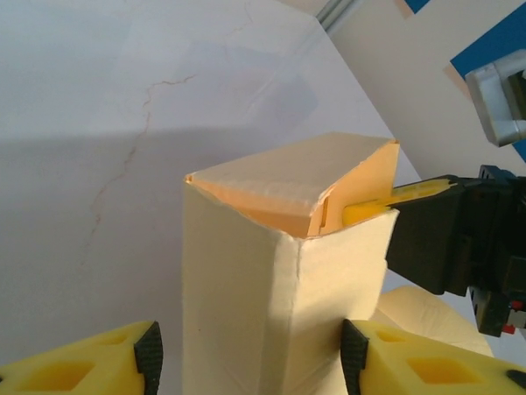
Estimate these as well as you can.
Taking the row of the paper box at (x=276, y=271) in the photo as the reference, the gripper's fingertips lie below it.
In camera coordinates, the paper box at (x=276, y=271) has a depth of 0.074 meters.
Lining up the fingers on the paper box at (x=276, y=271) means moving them 0.005 meters right and 0.028 meters up.
